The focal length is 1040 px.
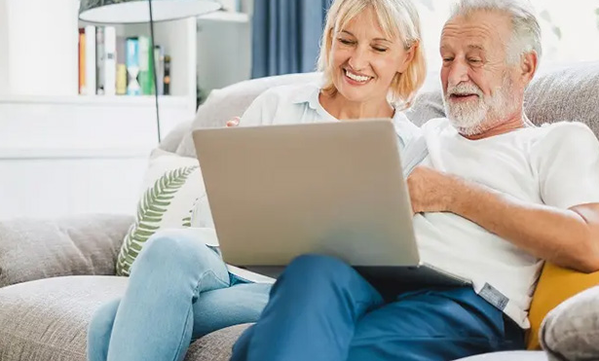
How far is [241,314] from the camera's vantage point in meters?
1.87

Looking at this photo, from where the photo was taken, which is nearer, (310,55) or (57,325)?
(57,325)

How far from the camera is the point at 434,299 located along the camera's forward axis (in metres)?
1.72

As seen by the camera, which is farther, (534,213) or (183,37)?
(183,37)

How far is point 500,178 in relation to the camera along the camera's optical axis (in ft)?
6.26

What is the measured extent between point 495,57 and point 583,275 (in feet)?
1.52

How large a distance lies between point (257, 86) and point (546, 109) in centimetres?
93

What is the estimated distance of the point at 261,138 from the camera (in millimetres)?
1501

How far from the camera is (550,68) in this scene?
228 cm

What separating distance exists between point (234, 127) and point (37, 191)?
2.02 metres

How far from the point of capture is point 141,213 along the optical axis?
257 centimetres

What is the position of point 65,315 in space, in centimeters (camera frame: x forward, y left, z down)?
(216, 49, 28)

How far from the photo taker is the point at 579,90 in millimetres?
2103

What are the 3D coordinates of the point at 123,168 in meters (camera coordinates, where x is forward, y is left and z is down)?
(3.67, 0.62, -0.04)

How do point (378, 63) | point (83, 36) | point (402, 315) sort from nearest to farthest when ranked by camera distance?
point (402, 315) → point (378, 63) → point (83, 36)

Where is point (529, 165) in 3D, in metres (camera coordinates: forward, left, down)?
(1.92, -0.42, -0.03)

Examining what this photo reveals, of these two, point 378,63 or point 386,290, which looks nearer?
point 386,290

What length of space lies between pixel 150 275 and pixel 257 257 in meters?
0.22

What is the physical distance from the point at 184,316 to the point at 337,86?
2.08 feet

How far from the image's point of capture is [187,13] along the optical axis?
3.51 meters

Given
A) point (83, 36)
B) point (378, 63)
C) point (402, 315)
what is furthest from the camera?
point (83, 36)

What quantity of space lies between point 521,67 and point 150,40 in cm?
218

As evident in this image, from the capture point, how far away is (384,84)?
214 centimetres
